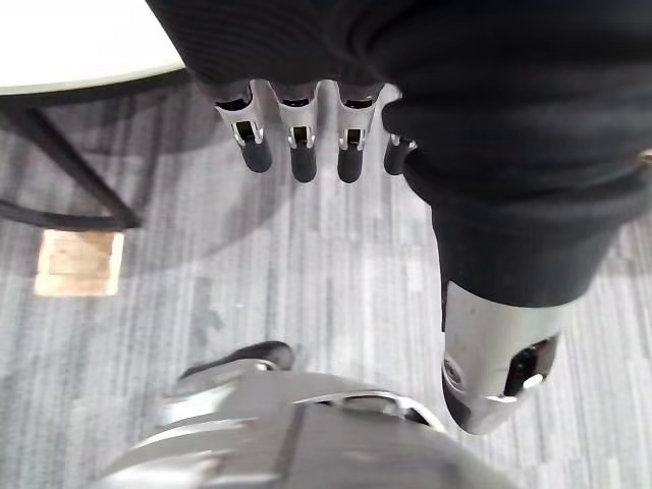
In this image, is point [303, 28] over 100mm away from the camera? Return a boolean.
false
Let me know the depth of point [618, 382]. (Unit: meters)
Maybe 0.736m.
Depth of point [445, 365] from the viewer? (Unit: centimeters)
It's about 10.2cm away.
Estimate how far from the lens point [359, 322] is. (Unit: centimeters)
About 61.5cm from the camera.
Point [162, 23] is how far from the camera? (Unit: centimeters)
7.2cm or so.
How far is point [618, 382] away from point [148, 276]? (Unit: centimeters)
Around 107.1cm, point to point.
